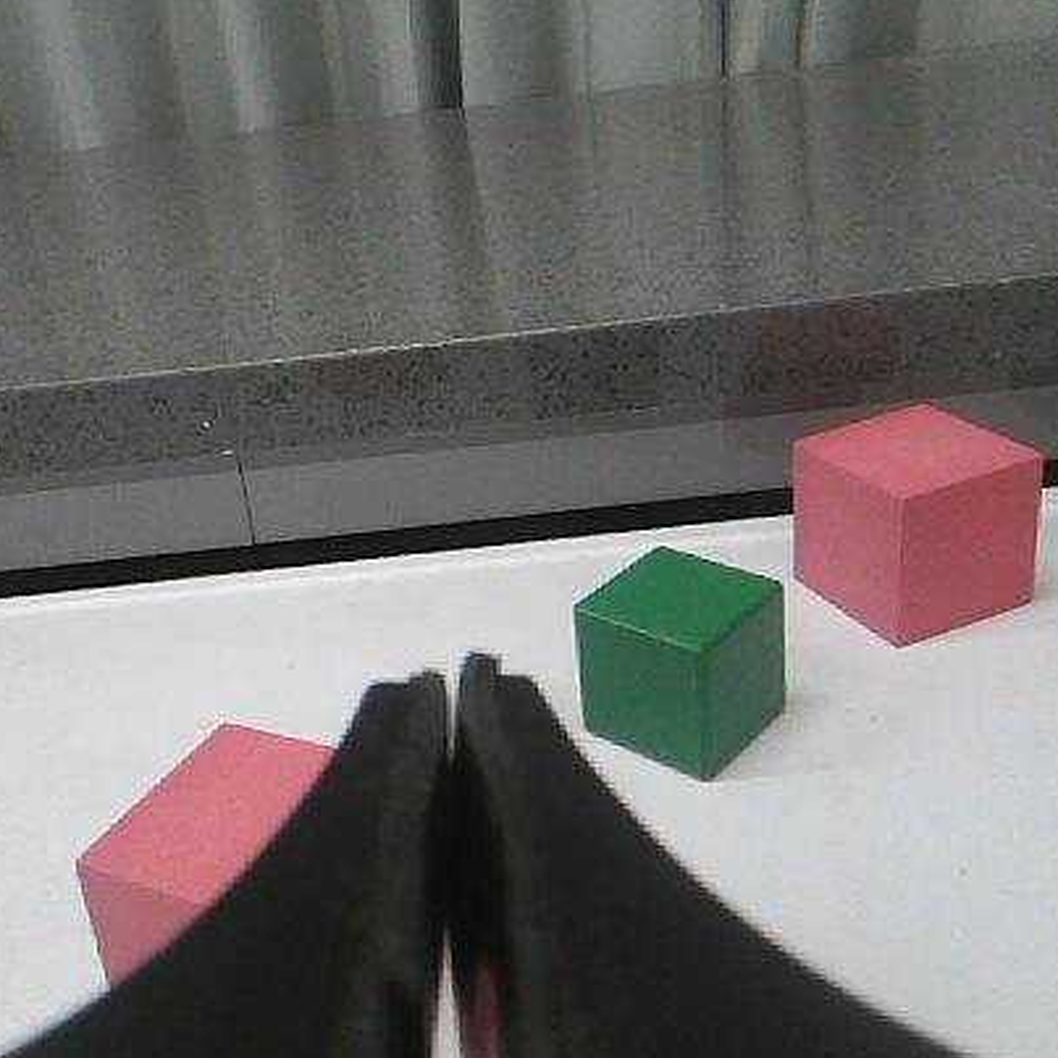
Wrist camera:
Question: For someone facing the camera, would it be right to tell them the pink cube seen at (914, 497) is on their left compared to the green cube seen at (683, 634)?
Answer: yes

Question: To move the pink cube seen at (914, 497) onto the spot of the green cube seen at (683, 634) by the shortest path, which way does it go in the image, right or left?
Answer: left

